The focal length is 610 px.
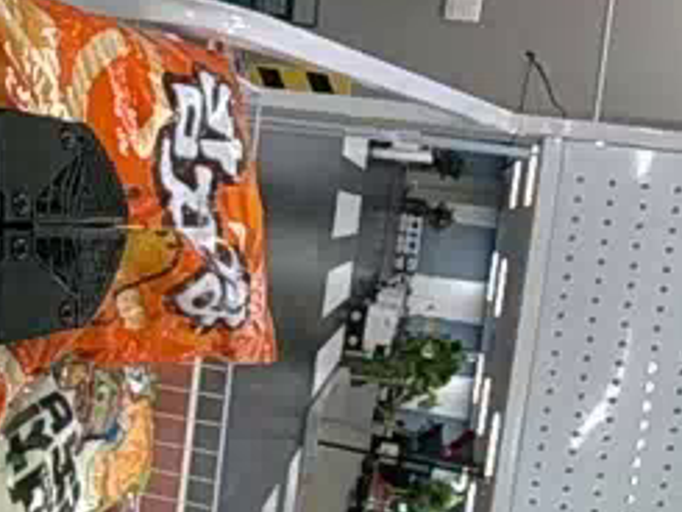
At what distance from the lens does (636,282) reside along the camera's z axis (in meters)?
0.500

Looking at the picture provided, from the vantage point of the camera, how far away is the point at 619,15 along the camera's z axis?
1.981m

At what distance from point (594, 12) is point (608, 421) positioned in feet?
6.115

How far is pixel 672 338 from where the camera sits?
0.502 meters

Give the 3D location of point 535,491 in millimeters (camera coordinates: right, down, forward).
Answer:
(168, 203, 534)

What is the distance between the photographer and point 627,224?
0.496 metres

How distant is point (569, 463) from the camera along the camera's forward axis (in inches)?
20.78

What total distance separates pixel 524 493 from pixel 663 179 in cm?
29.1

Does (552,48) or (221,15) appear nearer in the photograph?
(221,15)

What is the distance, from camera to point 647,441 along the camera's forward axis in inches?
20.38

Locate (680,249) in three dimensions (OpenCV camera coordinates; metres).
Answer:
(0.275, -0.006, 0.493)

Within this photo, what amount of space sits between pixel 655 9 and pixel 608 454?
1.916 m

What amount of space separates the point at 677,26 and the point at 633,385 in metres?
1.883

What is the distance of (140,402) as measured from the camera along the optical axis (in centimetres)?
49.0

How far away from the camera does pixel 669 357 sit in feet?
1.653

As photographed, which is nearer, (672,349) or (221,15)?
(221,15)

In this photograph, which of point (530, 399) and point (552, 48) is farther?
point (552, 48)
